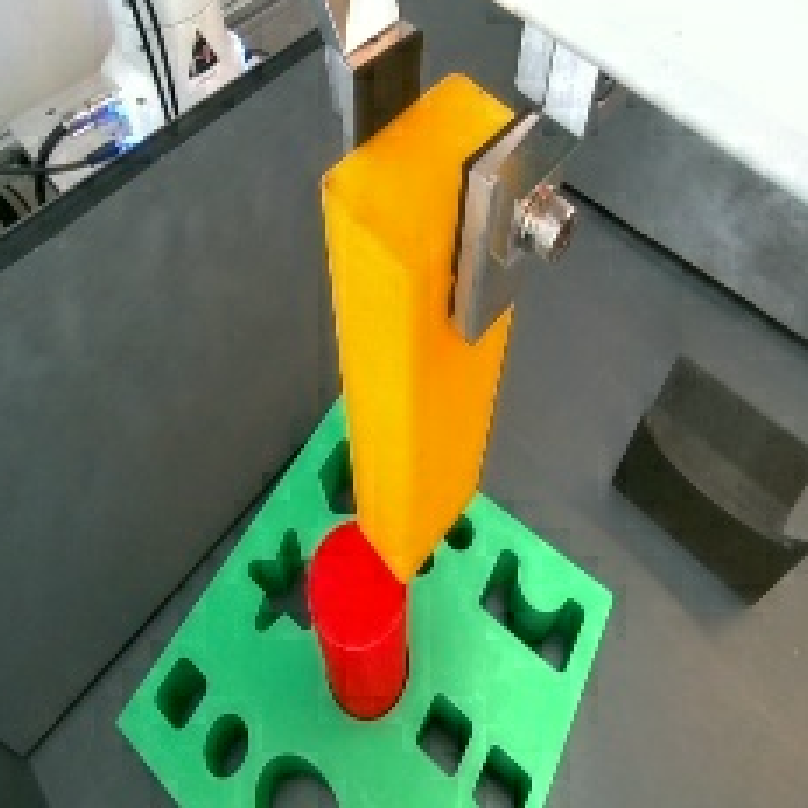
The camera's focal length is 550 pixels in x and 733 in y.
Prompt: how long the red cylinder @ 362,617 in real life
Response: 9.9cm or so.

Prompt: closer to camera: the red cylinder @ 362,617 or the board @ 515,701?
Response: It's the red cylinder.

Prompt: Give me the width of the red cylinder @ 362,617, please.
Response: That'd be about 4.5cm.

